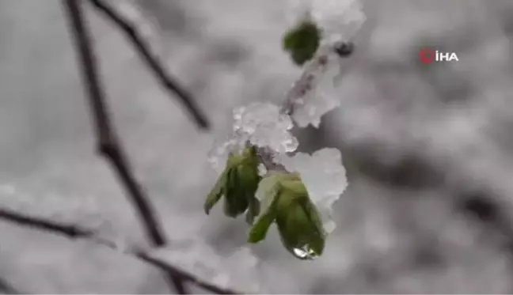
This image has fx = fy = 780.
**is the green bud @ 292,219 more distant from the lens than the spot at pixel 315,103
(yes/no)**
no

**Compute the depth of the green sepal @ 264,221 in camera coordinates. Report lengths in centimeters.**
13.6 centimeters

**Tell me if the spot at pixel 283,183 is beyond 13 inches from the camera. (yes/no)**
no

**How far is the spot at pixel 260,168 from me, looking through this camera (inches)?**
5.8 inches

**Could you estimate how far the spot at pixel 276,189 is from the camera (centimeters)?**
13.9 centimeters

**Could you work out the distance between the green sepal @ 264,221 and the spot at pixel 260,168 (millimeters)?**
14 millimeters

